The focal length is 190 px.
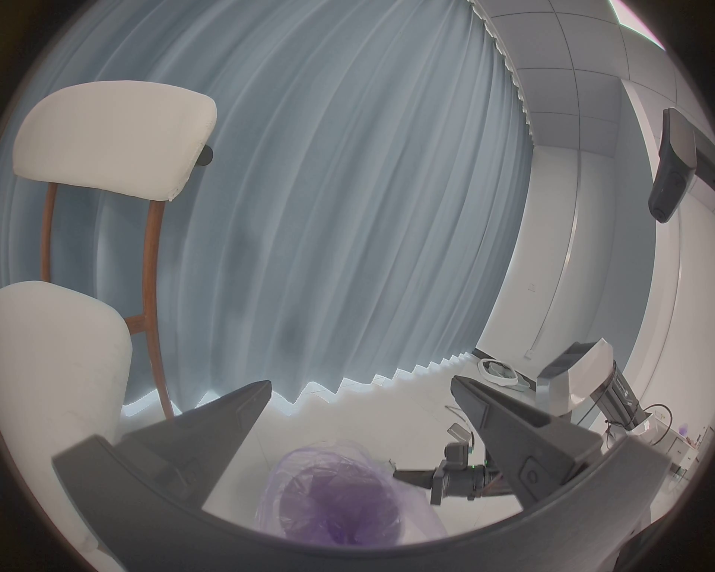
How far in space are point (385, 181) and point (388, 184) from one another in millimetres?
27

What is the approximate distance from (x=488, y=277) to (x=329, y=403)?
1.496 m

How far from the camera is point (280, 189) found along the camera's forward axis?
1.308ft

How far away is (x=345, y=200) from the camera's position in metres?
0.543

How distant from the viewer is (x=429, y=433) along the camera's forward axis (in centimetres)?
70.5

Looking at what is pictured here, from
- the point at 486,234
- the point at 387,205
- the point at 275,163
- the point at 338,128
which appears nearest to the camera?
the point at 275,163

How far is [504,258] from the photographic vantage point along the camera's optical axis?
1559mm

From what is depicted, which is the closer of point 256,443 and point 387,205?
point 256,443

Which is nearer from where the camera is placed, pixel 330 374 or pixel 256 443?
pixel 256 443

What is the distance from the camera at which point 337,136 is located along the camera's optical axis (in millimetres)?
470

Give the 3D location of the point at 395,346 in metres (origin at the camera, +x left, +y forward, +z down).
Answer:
(-0.196, 0.971, 0.315)

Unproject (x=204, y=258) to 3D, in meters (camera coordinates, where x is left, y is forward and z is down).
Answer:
(0.348, 0.366, -0.062)

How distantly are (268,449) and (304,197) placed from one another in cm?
75.2

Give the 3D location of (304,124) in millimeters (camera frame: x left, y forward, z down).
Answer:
(125, 367, -382)

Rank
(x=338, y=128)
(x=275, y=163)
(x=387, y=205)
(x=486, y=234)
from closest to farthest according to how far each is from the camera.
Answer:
(x=275, y=163)
(x=338, y=128)
(x=387, y=205)
(x=486, y=234)

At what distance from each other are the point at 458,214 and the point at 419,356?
0.873 metres

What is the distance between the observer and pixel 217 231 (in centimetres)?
38.0

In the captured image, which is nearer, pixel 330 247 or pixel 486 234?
pixel 330 247

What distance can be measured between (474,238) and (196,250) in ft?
4.246

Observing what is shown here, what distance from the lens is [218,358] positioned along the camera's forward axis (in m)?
0.488

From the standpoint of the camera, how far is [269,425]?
53.4cm

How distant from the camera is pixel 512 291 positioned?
170.8 cm

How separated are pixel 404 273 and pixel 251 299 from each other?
59.9 centimetres
